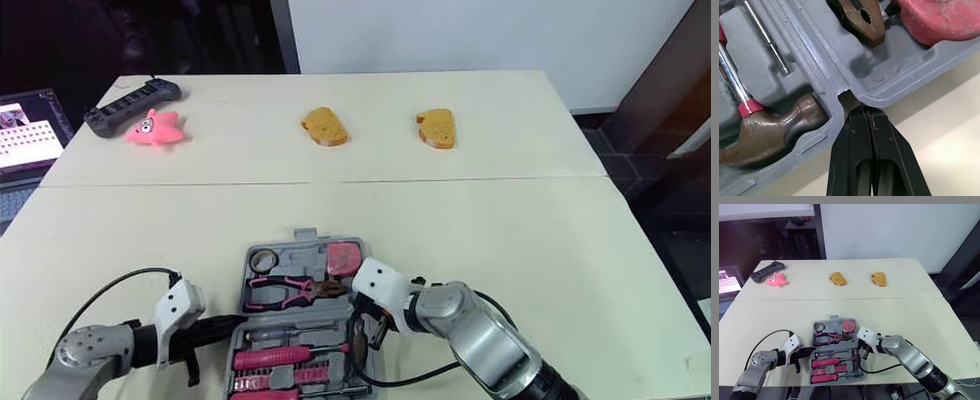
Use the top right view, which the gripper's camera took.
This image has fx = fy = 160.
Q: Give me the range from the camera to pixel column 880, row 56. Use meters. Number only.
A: 0.108
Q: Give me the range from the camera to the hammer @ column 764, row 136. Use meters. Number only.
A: 0.086
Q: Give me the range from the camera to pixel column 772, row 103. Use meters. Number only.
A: 0.094
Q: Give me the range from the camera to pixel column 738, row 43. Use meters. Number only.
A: 0.099
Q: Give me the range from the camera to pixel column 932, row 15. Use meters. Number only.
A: 0.083
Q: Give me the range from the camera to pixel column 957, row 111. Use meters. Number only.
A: 0.109
